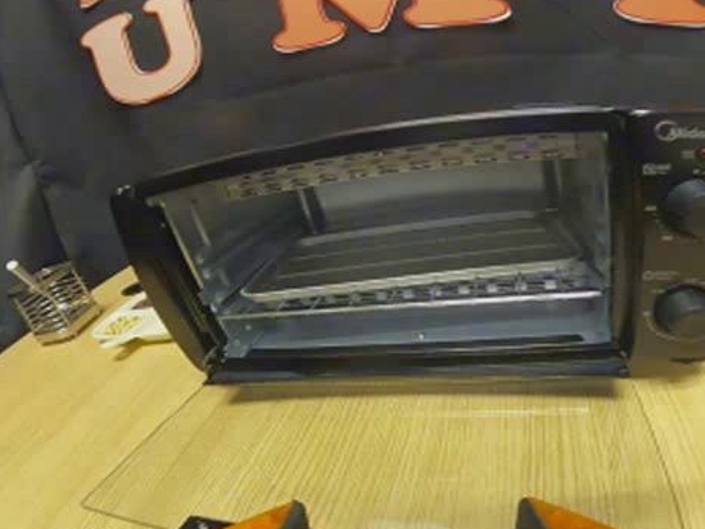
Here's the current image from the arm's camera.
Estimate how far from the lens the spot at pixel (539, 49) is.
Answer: 650mm
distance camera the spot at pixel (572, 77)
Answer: 656mm
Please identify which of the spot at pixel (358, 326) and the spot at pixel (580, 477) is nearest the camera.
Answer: The spot at pixel (580, 477)
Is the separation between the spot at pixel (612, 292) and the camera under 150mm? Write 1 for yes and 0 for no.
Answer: 0
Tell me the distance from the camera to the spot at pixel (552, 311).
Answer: 288mm
